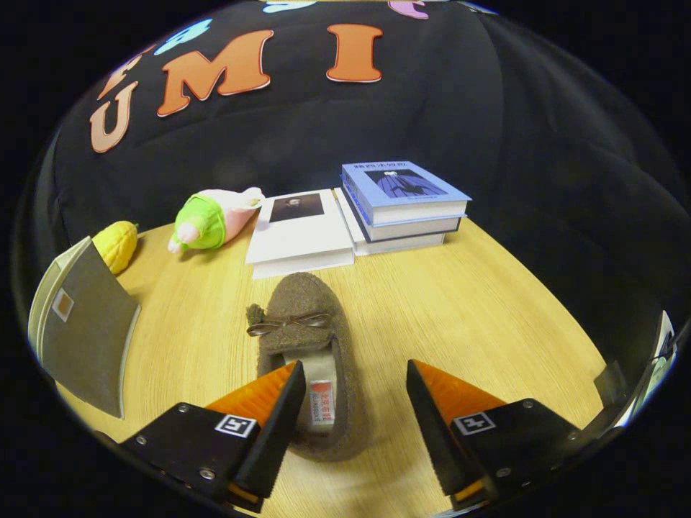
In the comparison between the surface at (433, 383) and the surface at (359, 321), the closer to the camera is the surface at (433, 383).
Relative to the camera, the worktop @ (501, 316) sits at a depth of 23.6 cm.
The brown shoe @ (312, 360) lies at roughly 18.9 cm from the camera.
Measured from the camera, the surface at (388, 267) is 34.1 cm away.
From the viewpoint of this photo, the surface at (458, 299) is 27.2 cm away.
